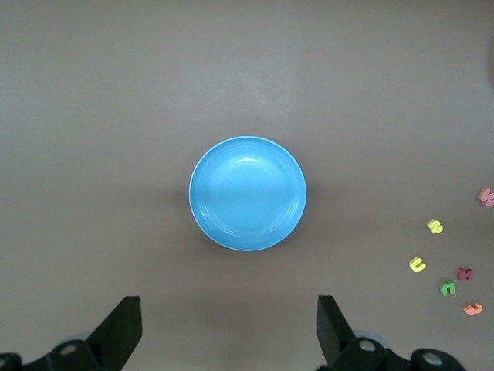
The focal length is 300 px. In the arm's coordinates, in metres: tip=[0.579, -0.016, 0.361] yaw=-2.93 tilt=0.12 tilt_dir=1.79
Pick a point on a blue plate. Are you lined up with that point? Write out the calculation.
Blue plate: at (248, 192)
Going straight down, the gripper lands at: (243, 181)
Offset right in the image ≈ 0.008 m
Offset up in the image ≈ -0.020 m
Image right, in the arm's axes = (cos(yaw), sin(yaw)) = (cos(-2.93), sin(-2.93)) = (-0.978, -0.210)
Image up, in the arm's axes = (-sin(yaw), cos(yaw)) = (0.210, -0.978)
Move = offset right × image right + offset up × image up = 0.008 × (-0.978, -0.210) + (-0.020) × (0.210, -0.978) = (-0.012, 0.018) m
New position = tip + move = (0.579, -0.016) + (-0.012, 0.018) = (0.567, 0.002) m
Distance to move = √((-0.012)² + 0.018²) = 0.022 m
Lined up (within 0.02 m)? 0.022 ≥ 0.02, so no
